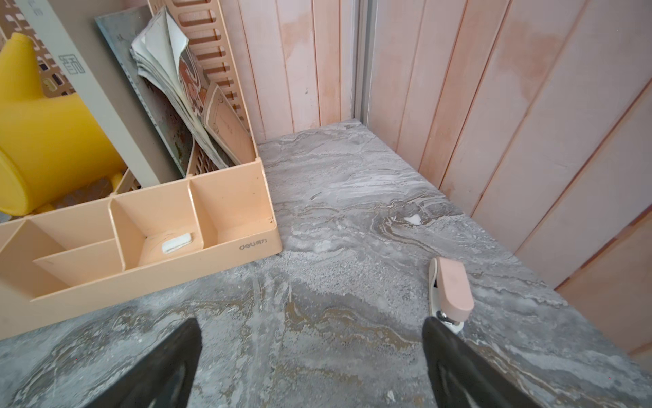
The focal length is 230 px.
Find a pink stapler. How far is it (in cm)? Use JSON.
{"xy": [449, 290], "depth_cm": 21.5}
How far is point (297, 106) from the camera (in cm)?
53.5
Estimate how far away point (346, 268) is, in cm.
28.1
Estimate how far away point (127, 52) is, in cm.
22.2
